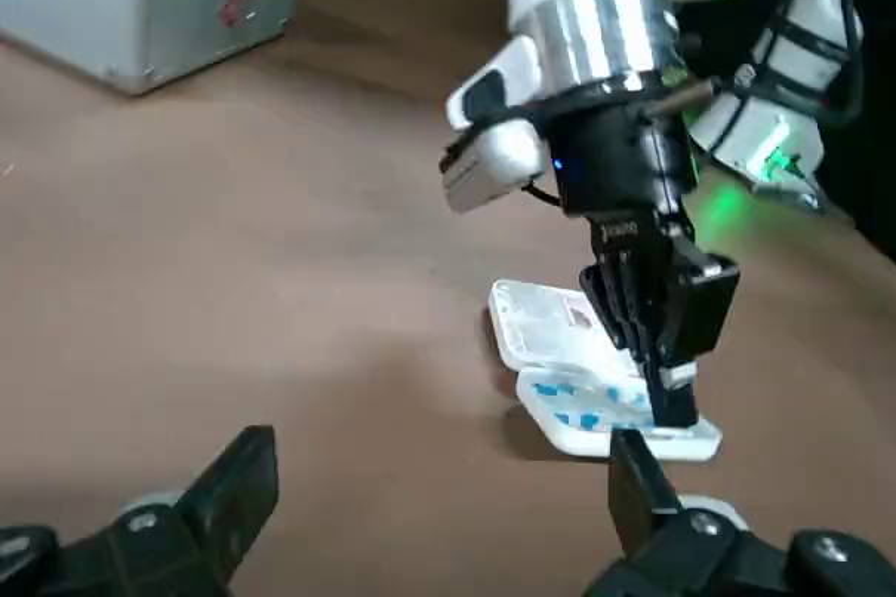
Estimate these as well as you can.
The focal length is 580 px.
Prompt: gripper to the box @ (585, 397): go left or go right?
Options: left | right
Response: right

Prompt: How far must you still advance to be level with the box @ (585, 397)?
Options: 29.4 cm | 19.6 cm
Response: 19.6 cm

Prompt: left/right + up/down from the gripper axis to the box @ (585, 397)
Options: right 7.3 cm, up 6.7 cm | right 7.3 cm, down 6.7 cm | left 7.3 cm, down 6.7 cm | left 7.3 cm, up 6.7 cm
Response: right 7.3 cm, down 6.7 cm

